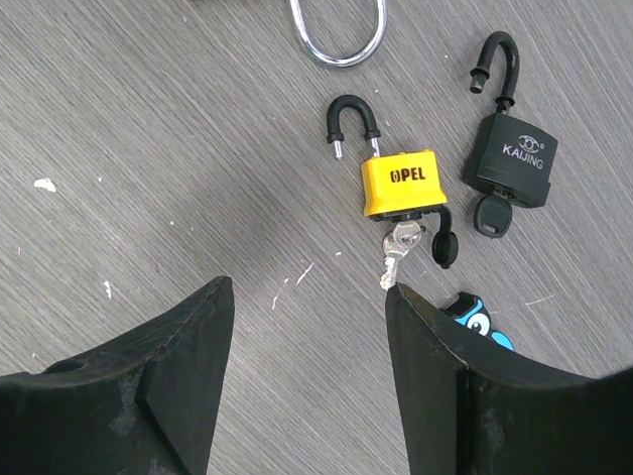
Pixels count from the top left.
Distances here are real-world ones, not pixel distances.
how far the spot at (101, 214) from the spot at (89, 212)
0.6 cm
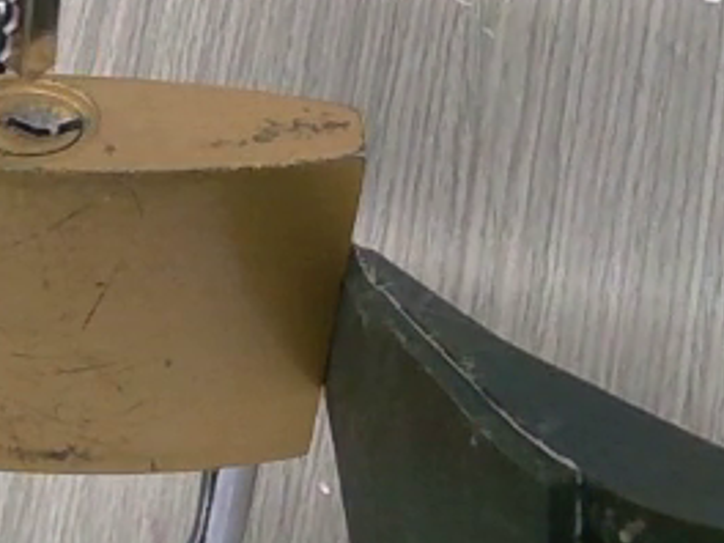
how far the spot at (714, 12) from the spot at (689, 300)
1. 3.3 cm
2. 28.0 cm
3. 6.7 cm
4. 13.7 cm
3
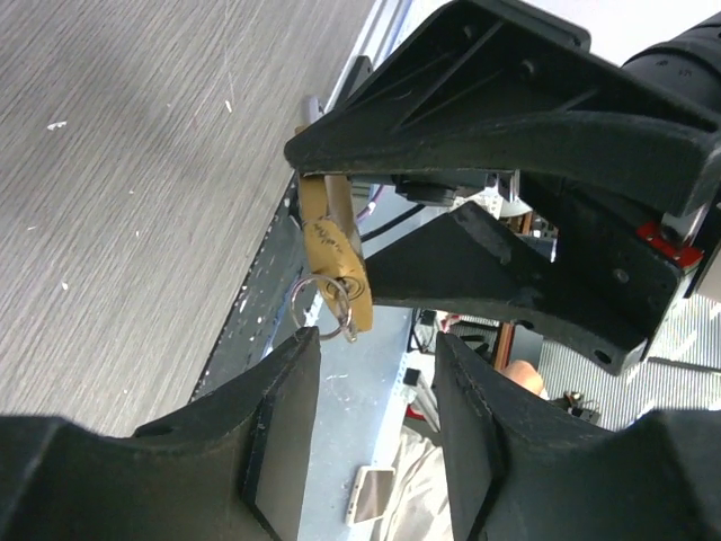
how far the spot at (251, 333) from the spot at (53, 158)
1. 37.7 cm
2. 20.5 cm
2
